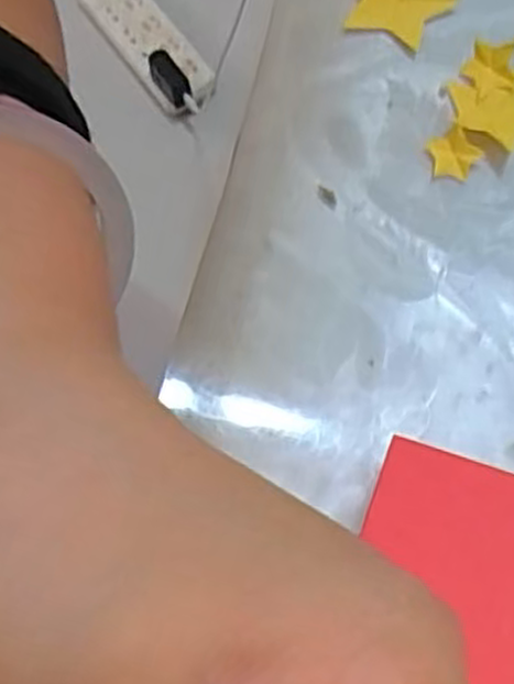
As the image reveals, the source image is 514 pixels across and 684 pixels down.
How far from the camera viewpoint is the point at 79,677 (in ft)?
0.329

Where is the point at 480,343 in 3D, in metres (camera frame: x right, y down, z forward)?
(0.061, 0.001, 0.232)

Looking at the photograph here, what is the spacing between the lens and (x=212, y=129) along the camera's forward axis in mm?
1156

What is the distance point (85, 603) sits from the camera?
0.344 ft

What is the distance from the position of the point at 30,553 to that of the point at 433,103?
199mm

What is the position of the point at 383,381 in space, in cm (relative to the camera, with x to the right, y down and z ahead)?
(3.4, 1.0, 22.6)

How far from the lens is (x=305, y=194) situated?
0.247 metres

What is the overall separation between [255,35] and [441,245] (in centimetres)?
88.1

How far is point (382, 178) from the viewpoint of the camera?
0.252 metres

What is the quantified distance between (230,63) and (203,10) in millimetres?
349

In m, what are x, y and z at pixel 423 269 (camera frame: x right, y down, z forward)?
(0.047, -0.020, 0.242)

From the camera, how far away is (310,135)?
0.256 meters

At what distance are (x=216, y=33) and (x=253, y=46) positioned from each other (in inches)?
14.39

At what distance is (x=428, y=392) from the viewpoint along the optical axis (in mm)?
227

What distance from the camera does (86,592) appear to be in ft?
0.347

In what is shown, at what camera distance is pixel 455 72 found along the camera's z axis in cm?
26.3
